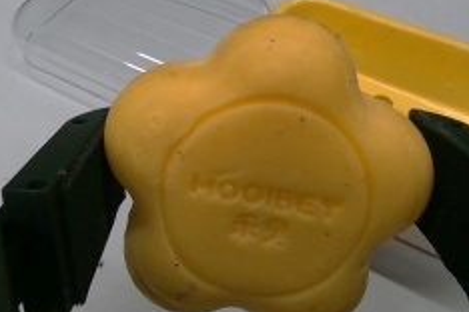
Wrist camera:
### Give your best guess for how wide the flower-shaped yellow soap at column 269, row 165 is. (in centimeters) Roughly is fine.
5 centimeters

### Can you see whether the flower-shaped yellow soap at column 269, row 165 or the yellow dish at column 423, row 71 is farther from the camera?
the yellow dish

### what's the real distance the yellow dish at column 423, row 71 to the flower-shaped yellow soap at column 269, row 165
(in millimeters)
167 millimeters

